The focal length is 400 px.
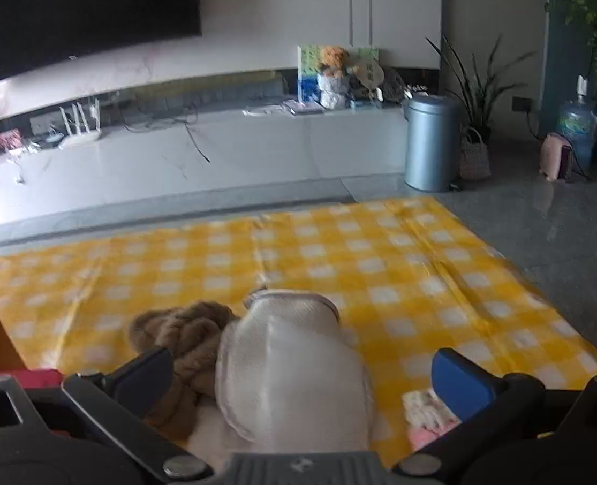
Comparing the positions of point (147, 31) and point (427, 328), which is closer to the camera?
point (427, 328)

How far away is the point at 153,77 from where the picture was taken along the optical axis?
5.416ft

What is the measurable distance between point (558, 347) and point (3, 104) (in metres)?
2.26

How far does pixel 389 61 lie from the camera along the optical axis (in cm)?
178.9

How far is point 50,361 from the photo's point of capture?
0.35m

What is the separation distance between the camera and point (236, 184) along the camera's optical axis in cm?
172.0

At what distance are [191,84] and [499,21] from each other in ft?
5.36

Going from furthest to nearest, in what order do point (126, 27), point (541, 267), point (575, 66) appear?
point (575, 66) > point (126, 27) > point (541, 267)

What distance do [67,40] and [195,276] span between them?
1571 mm

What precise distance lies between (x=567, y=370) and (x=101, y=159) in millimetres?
1724

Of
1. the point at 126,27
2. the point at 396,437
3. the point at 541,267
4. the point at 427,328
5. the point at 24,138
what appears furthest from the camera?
the point at 24,138

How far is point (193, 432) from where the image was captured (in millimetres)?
283

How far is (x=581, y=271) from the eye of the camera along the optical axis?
110.9 cm

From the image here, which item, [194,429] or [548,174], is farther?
[548,174]

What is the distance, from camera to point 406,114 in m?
1.62

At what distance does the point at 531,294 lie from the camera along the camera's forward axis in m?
0.42

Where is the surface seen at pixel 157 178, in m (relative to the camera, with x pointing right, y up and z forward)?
(-0.604, 0.277, 1.642)

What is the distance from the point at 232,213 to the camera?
59.72 inches

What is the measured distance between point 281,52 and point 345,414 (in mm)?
1746

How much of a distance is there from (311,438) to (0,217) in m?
1.97

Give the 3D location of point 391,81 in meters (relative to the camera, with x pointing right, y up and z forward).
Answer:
(0.440, 0.777, 1.787)

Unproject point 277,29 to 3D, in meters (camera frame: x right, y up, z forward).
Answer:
(-0.100, 0.967, 1.639)
